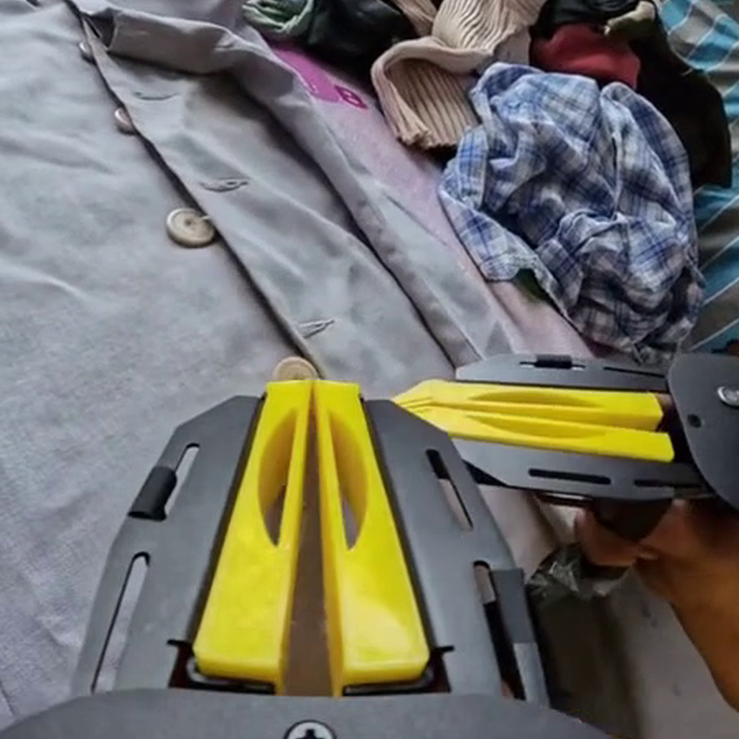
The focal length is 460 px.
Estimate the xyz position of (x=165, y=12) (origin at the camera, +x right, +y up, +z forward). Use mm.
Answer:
(-187, 364, 355)

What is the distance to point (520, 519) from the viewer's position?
297 mm

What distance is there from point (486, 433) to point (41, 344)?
0.174m

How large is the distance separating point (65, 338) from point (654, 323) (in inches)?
27.98

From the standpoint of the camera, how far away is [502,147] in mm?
585

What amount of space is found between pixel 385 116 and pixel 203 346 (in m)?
0.518

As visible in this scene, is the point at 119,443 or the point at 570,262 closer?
the point at 119,443

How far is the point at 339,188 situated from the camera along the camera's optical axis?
0.352 meters

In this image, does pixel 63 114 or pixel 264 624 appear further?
pixel 63 114

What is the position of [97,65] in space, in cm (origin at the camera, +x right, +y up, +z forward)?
(-19.5, 23.7, 26.8)

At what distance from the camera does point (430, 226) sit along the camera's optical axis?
1.603 feet

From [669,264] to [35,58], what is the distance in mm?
756

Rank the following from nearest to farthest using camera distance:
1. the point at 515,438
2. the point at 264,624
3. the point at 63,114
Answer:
the point at 264,624 → the point at 515,438 → the point at 63,114

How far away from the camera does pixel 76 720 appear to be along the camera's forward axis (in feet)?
0.130

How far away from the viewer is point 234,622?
0.062 m

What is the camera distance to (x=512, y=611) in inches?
2.76

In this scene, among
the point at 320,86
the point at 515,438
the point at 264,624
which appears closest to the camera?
the point at 264,624

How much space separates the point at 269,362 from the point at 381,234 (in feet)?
0.512

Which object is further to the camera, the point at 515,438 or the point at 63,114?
the point at 63,114

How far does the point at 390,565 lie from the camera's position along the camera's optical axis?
7.6cm

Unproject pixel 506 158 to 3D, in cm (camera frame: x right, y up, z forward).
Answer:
(19.0, 28.0, 58.3)

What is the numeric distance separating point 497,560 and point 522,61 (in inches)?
39.22

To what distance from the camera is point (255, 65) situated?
1.139 ft
